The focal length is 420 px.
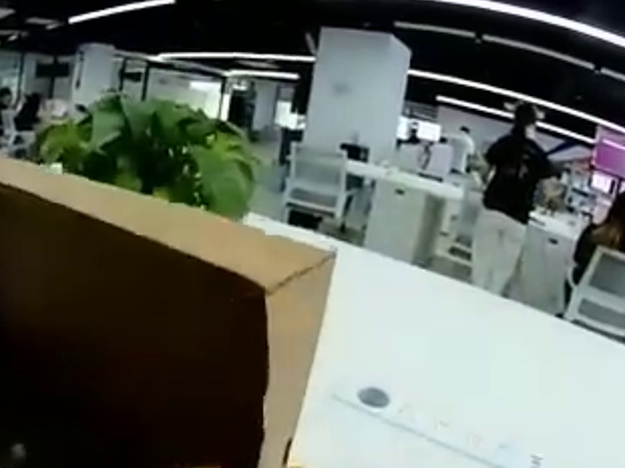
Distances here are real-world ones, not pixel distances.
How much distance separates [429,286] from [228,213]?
48.7cm

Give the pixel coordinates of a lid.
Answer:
[117, 300]

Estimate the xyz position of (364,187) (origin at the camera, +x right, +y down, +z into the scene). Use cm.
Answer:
(43.5, -38.1, 348.7)

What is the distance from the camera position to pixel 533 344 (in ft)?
2.31

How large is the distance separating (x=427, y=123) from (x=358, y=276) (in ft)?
18.28

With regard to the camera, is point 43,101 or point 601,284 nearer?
point 601,284

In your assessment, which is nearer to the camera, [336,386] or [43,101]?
[336,386]

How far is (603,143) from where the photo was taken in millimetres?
2605

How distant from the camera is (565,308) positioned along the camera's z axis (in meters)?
2.30

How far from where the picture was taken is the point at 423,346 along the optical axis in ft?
2.03

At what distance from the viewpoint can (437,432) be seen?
16.48 inches

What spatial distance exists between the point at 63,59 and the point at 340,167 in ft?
15.11

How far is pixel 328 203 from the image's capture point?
3.34 m

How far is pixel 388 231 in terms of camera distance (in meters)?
3.16

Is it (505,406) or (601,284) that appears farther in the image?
(601,284)

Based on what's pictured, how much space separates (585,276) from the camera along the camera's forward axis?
2089 millimetres

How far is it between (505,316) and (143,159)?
0.75 meters

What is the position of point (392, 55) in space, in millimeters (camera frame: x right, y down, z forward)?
(1117, -2368, 5243)
